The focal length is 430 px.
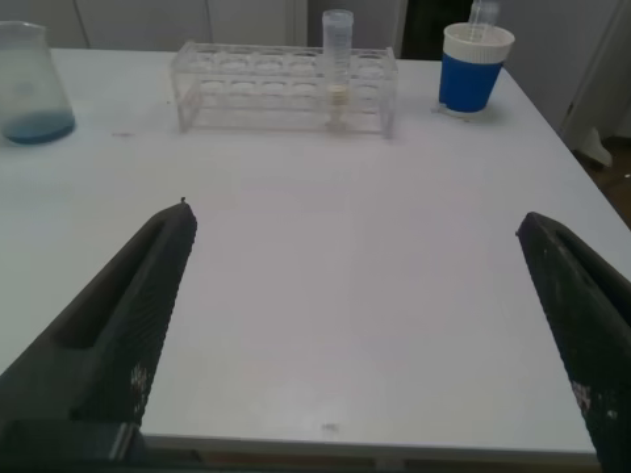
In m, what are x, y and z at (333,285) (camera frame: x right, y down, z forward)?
(0.013, 0.036, 0.315)

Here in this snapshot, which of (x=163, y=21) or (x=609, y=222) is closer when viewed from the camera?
(x=609, y=222)

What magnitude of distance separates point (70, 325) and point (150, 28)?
1.49 m

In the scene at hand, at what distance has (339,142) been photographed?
1.537ft

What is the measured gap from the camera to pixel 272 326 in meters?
0.29

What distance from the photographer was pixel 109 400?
0.240 ft

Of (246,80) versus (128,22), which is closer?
(246,80)

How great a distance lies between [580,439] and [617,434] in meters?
0.19

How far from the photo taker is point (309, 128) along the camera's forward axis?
48.4cm

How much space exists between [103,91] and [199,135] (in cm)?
18.8

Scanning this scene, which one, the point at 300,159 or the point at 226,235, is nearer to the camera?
the point at 226,235

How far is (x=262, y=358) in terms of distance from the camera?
0.889 ft

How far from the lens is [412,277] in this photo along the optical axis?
0.32 m

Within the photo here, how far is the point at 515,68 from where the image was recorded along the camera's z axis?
4.895ft

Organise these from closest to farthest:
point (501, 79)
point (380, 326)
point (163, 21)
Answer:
point (380, 326) < point (501, 79) < point (163, 21)

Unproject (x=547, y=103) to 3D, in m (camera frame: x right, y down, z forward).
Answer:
(0.845, -0.486, 1.536)

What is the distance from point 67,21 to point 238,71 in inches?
47.25

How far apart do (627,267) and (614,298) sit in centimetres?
30.1

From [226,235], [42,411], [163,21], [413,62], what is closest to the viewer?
[42,411]

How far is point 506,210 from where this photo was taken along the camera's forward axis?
15.05 inches

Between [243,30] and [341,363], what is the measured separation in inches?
45.61

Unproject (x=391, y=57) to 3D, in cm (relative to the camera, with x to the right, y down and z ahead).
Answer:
(8.4, -20.0, 47.5)

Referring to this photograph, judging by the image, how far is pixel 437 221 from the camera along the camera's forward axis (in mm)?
370
